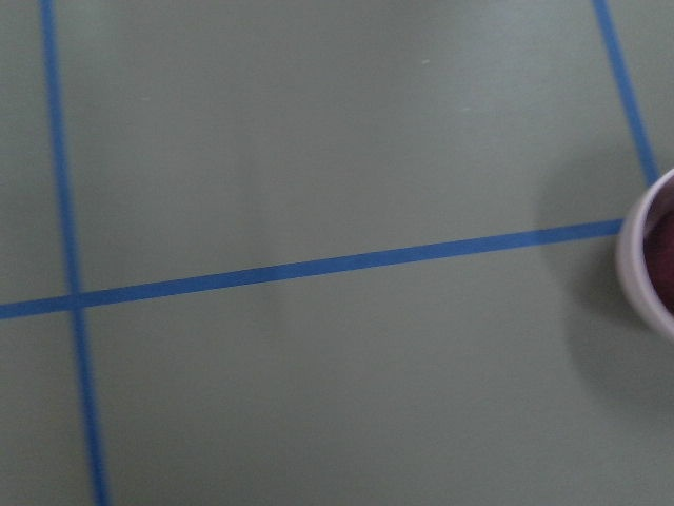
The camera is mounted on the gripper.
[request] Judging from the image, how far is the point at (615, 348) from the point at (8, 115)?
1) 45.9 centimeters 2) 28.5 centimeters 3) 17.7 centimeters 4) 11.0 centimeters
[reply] 1
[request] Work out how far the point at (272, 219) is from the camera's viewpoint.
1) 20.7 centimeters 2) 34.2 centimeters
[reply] 2
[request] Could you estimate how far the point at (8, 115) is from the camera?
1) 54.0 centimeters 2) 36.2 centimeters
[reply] 2
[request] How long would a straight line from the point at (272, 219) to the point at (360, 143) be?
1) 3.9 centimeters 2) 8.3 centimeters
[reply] 2
